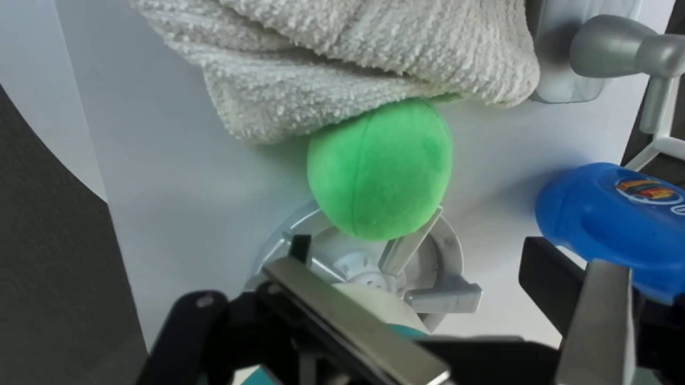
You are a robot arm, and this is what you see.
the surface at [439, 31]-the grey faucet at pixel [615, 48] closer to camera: surface at [439, 31]
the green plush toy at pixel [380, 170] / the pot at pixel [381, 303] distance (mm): 73
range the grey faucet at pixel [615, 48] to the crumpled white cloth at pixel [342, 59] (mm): 122
